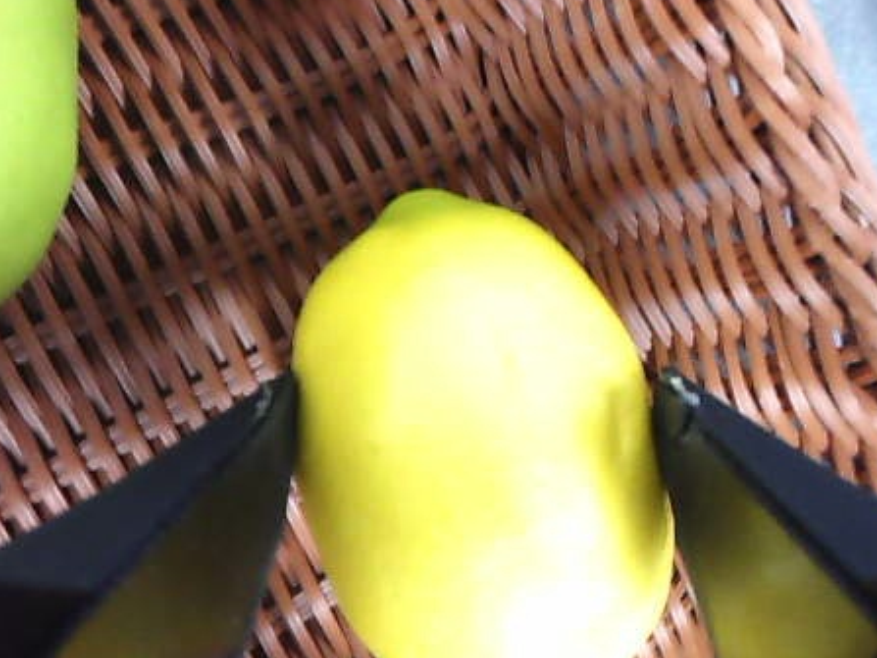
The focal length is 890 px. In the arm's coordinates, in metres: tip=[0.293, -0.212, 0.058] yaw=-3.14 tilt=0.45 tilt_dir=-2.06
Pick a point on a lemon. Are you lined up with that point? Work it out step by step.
Lemon: at (491, 519)
Going straight down, the gripper lands at: (477, 401)
Error right in the image: about -0.003 m
Error up in the image: about -0.011 m
Image right, in the arm's axes = (cos(yaw), sin(yaw)) = (cos(-3.14), sin(-3.14)) = (-1.000, -0.002)
Image up, in the arm's axes = (-sin(yaw), cos(yaw)) = (0.002, -1.000)
Move = error right * image right + error up * image up = -0.003 * (-1.000, -0.002) + (-0.011) * (0.002, -1.000) = (0.003, 0.011) m
Target = tip + move = (0.293, -0.212) + (0.003, 0.011) = (0.296, -0.201) m
Length of the move = sqrt(0.003^2 + 0.011^2) = 0.011 m
Lined up (within 0.02 m)? 0.011 < 0.02, so yes
